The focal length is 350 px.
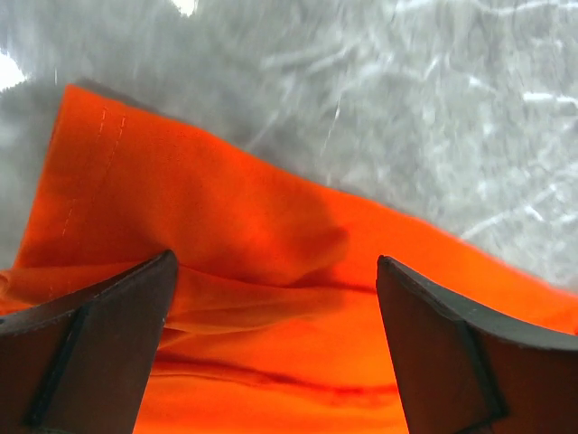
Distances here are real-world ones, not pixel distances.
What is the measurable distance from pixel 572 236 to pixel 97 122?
0.338 meters

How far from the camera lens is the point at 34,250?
128mm

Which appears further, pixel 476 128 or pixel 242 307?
pixel 476 128

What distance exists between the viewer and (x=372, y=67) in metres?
0.148

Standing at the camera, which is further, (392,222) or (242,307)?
(392,222)

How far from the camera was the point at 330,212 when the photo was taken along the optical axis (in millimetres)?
170

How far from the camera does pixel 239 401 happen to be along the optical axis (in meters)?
0.199

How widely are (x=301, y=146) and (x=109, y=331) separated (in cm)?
10.0

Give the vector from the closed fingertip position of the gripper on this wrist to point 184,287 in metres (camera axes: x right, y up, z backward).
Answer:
(-0.038, -0.012, -0.002)

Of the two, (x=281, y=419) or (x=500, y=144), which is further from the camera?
(x=281, y=419)

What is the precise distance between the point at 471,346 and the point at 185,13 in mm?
125

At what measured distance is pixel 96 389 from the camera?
0.091 metres

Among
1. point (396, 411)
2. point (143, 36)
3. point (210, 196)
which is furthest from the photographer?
point (396, 411)

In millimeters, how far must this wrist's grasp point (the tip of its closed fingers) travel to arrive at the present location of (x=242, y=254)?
17

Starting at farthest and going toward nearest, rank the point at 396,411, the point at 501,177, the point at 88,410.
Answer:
1. the point at 396,411
2. the point at 501,177
3. the point at 88,410

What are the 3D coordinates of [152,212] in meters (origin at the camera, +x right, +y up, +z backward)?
(-0.052, 0.003, -0.135)

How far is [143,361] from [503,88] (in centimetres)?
20.8

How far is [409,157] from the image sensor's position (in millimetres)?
178

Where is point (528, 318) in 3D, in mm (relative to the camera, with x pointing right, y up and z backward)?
(204, -84, -296)

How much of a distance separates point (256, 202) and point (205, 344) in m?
0.077

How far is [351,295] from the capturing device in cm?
19.3

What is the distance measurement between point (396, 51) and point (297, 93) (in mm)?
48

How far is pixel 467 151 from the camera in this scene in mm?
192

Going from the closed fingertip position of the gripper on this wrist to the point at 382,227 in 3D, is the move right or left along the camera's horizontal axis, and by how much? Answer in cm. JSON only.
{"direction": "right", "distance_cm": 5.7}

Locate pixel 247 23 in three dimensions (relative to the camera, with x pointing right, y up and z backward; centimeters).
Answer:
(-1.4, 6.8, -12.2)

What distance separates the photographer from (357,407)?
25.0cm

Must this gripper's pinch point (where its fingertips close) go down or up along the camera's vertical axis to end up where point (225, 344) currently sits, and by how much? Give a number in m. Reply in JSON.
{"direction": "down", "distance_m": 0.045}
